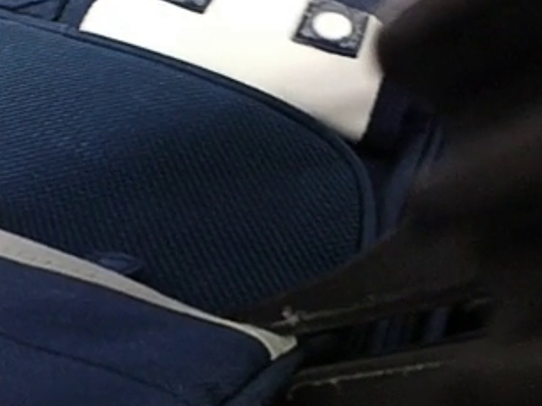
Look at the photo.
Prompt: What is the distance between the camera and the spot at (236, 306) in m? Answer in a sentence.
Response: The camera is separated from the spot at (236, 306) by 0.141m.

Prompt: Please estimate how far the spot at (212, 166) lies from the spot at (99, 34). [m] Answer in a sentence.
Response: The spot at (99, 34) lies at a distance from the spot at (212, 166) of about 0.066m.

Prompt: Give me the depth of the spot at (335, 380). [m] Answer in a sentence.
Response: The spot at (335, 380) is at a depth of 0.104m.

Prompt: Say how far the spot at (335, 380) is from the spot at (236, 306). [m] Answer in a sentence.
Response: Taking depth into account, the spot at (335, 380) and the spot at (236, 306) are 0.043m apart.

